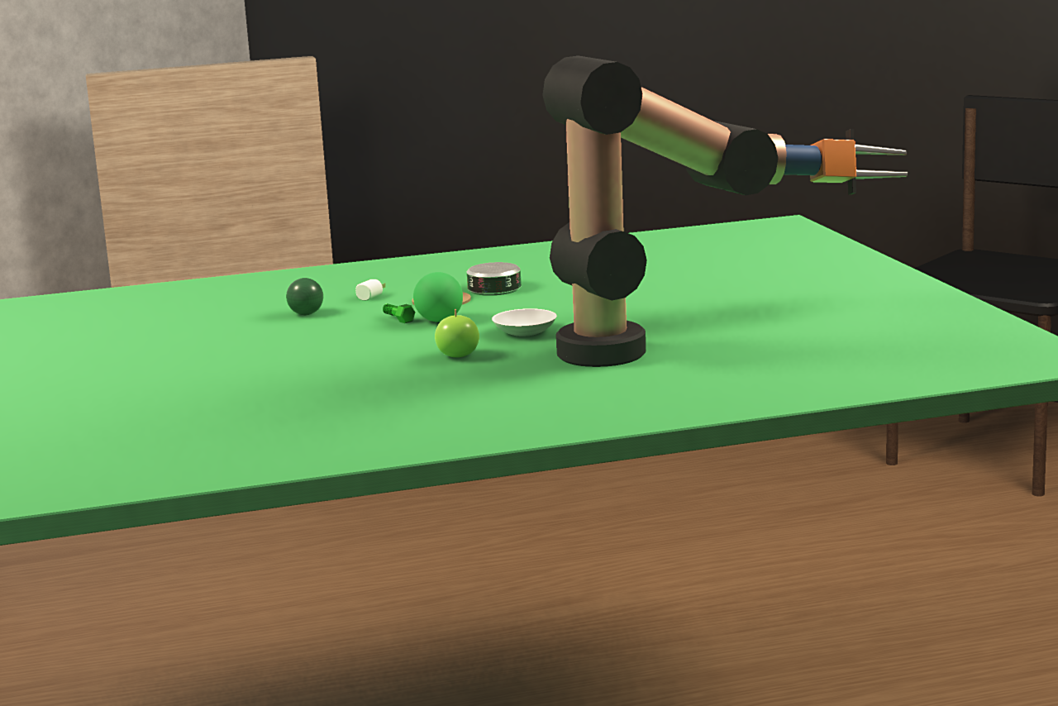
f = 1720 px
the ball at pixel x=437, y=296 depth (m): 2.5
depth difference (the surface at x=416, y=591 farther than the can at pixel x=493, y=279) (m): 1.0
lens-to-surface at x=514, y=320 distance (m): 2.5
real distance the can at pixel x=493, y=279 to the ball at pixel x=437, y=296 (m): 0.2
